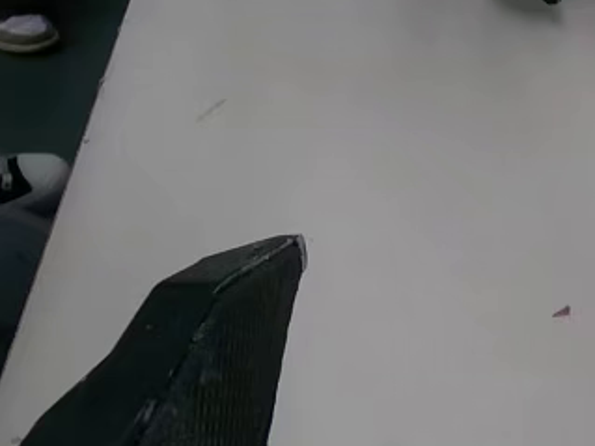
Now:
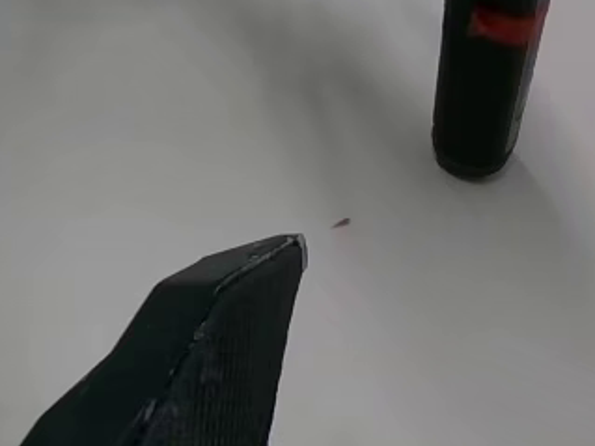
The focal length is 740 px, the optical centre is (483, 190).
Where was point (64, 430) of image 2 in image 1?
on the gripper
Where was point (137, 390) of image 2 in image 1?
on the gripper
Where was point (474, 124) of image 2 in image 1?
moved
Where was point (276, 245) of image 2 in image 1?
on the gripper
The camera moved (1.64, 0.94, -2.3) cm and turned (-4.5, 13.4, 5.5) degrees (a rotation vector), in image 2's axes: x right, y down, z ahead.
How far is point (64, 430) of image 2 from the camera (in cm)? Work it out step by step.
In image 1: it moves with the camera, so can't triangulate
Depth by eye: about 6.0 cm
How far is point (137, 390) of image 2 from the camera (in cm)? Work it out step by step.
In image 1: it moves with the camera, so can't triangulate
Depth by eye: about 6.3 cm
